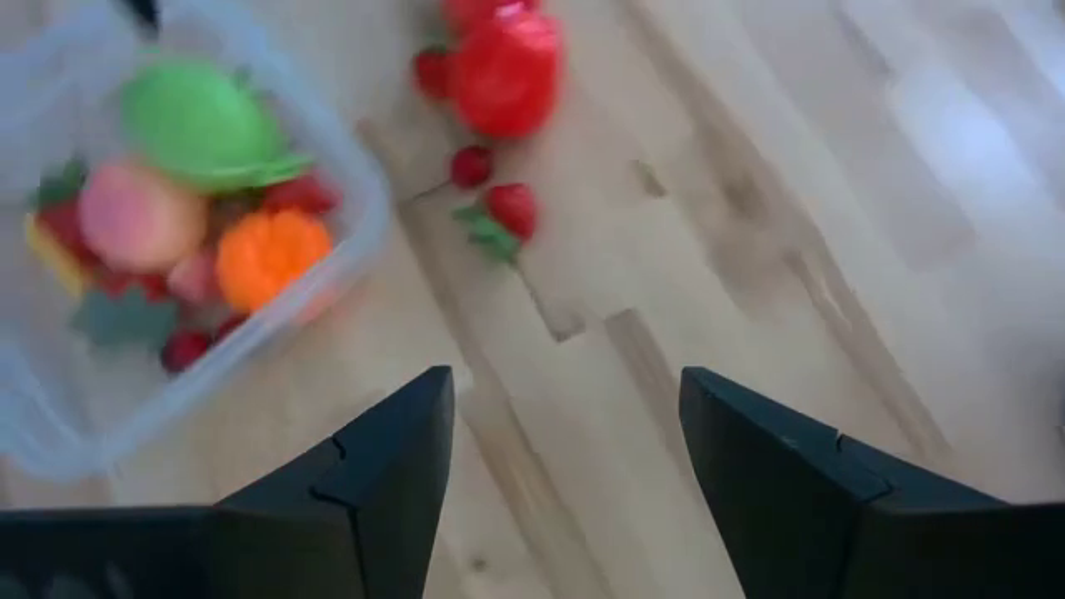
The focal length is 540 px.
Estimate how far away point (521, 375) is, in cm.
26.5
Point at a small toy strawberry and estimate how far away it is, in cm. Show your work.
Pixel: (501, 218)
Endpoints: (486, 195), (522, 245)
Span in the image = √((522 - 486)² + (245 - 195)²) = 62 px
Real span ≈ 2.9 cm
Depth = focal length · real span / span in the image = 540 · 2.9 / 62 = 25.3 cm
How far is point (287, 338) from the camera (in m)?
0.269
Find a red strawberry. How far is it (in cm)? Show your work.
Pixel: (435, 57)
Endpoints: (430, 47), (430, 97)
Span in the image = 97 - 47 = 50 px
Real span ≈ 2.5 cm
Depth = focal length · real span / span in the image = 540 · 2.5 / 50 = 27.0 cm
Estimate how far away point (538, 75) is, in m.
0.246
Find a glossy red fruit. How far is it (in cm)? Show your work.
Pixel: (508, 57)
Endpoints: (451, 74), (561, 74)
Span in the image = 561 - 451 = 110 px
Real span ≈ 5.2 cm
Depth = focal length · real span / span in the image = 540 · 5.2 / 110 = 25.5 cm
